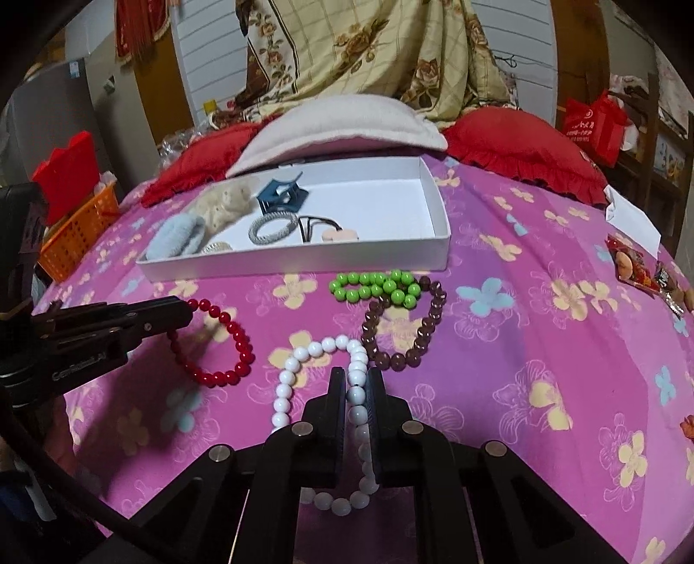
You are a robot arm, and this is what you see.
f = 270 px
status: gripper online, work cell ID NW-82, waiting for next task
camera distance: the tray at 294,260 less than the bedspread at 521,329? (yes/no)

no

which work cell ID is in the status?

The work cell ID is NW-82.

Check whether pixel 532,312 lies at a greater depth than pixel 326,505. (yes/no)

yes

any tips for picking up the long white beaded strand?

grip gently, lift slowly, don't yank the string

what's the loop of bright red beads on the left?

It's a red beaded bracelet.

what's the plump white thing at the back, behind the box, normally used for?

resting your head on

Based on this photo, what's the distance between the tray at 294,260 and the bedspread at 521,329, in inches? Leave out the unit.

7.0

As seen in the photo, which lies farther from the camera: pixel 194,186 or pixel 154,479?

pixel 194,186

